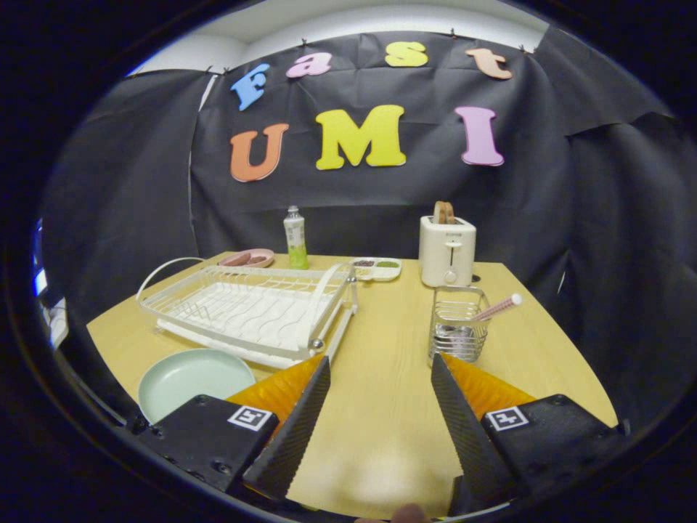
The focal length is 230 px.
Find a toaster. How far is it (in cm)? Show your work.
Pixel: (446, 240)
Endpoints: (419, 250), (474, 253)
Span in the image = √((474 - 419)² + (253 - 250)²) = 55 px
Real span ≈ 12.7 cm
Depth = focal length × real span / span in the image = 230 × 12.7 / 55 = 53.1 cm
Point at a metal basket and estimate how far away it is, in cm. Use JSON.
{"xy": [456, 335], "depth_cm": 27.1}
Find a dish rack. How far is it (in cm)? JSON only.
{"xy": [256, 313], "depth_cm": 38.0}
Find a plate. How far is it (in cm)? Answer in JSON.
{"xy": [201, 371], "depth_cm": 20.3}
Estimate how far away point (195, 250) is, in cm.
90.7
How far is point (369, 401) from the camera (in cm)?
22.0
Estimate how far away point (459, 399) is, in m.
0.088
